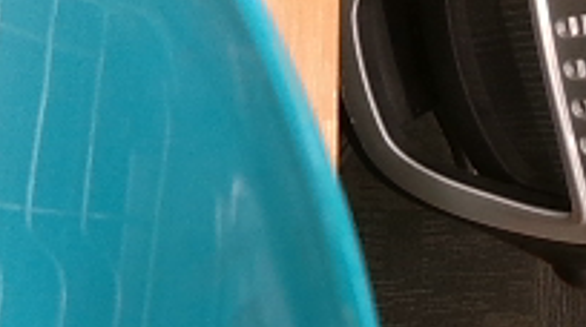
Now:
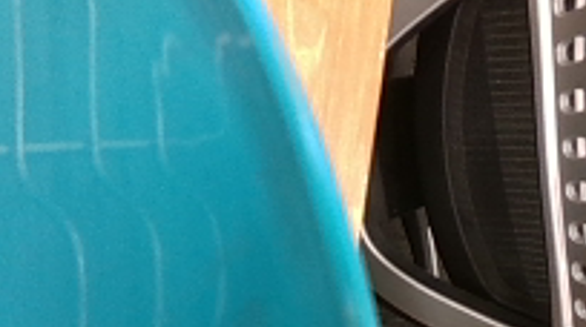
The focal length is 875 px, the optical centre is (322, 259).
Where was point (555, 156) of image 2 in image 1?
[550, 37]
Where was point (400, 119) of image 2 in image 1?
[409, 20]
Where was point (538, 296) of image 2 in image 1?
[559, 174]
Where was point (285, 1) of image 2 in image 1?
out of view
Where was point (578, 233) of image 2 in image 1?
[581, 109]
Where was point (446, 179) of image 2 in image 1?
[458, 73]
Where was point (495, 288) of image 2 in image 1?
[518, 171]
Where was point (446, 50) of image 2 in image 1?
out of view
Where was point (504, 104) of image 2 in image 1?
out of view
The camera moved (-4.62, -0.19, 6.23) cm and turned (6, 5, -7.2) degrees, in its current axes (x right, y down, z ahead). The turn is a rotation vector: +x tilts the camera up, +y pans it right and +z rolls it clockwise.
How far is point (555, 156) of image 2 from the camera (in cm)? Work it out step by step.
Match in image 1: (550, 37)
Lens distortion: small
Without the rotation = (550, 37) rotated by (-6, -5, 7.2) degrees = (486, 160)
Shift in x = 486 − 555 = -69 px
Pixels from centre = 486 − 322 = 164 px
Depth = (focal length × move right − pixels from centre × move ahead) ÷ shift = (875 × (-4.62) − 164 × 6.23) ÷ (-69) = (-4042.5 − 1021.72) ÷ (-69) = -5064.22 ÷ (-69) = 73.4 cm
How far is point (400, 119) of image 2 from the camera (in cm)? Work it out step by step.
Match in image 1: (409, 20)
Lens distortion: small
Without the rotation = (409, 20) rotated by (-6, -5, 7.2) degrees = (354, 125)
Shift in x = 354 − 400 = -46 px
Pixels from centre = 354 − 322 = 32 px
Depth = (focal length × move right − pixels from centre × move ahead) ÷ shift = (875 × (-4.62) − 32 × 6.23) ÷ (-46) = (-4042.5 − 199.36) ÷ (-46) = -4241.86 ÷ (-46) = 92.2 cm
